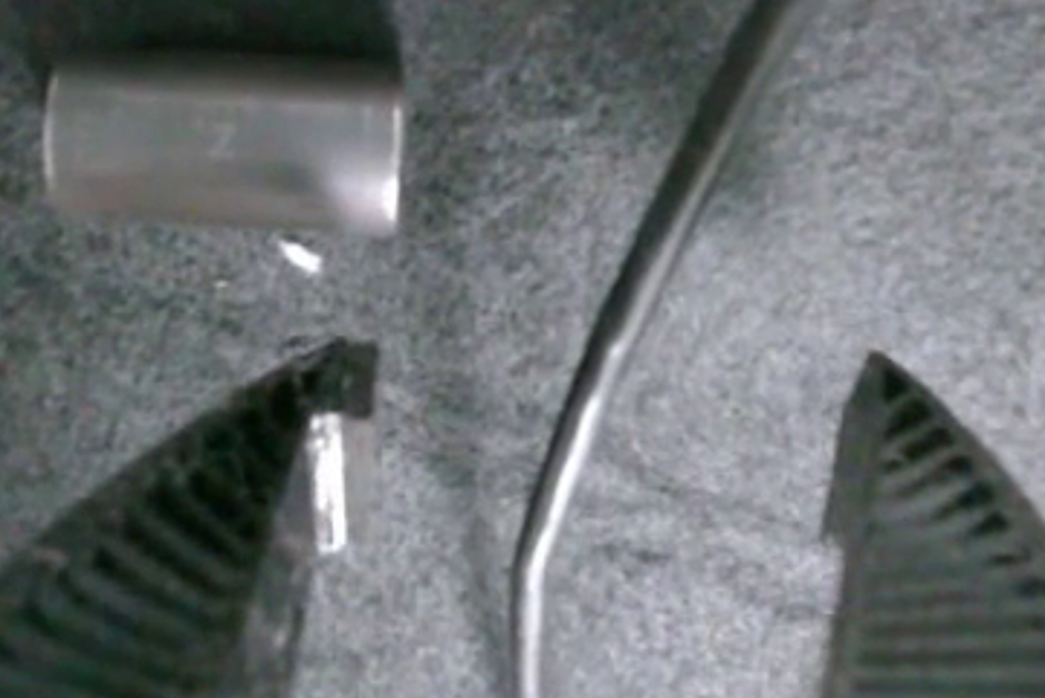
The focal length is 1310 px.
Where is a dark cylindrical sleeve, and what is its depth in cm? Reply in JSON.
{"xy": [221, 149], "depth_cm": 15.4}
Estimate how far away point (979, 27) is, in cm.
15.8
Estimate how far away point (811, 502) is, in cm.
17.8
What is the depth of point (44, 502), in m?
0.180
